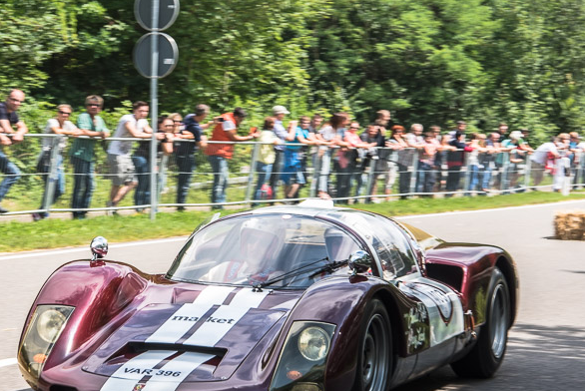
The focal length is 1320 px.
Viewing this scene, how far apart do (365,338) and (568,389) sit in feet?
6.63

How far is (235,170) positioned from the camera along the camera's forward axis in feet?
70.4

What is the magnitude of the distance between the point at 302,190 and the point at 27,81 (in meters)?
7.36

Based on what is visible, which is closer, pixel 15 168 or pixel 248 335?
pixel 248 335

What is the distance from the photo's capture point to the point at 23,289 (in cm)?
1182

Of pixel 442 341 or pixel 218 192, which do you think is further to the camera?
pixel 218 192

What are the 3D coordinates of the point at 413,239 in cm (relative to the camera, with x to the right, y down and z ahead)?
(77, 28, 841)

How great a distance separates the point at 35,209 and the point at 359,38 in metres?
27.9

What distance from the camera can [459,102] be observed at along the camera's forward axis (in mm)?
46085

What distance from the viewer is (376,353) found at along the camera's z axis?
22.6ft

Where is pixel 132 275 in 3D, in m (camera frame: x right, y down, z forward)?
(-0.89, 0.44, 7.27)

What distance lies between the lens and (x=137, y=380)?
6255 millimetres

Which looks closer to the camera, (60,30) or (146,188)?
(146,188)

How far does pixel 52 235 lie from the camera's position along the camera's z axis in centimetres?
1586

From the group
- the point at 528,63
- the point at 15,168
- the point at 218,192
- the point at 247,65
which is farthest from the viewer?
the point at 528,63

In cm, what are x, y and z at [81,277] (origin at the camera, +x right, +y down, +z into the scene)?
(-114, 44, 707)

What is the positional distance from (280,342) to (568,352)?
383 cm

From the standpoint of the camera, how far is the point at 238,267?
738 centimetres

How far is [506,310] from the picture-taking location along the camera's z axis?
9.11 m

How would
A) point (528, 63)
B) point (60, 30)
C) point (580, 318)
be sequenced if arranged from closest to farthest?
point (580, 318), point (60, 30), point (528, 63)

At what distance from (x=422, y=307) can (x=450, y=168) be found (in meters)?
22.3

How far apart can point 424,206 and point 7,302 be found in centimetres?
1583

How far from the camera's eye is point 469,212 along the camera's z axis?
26.1 m
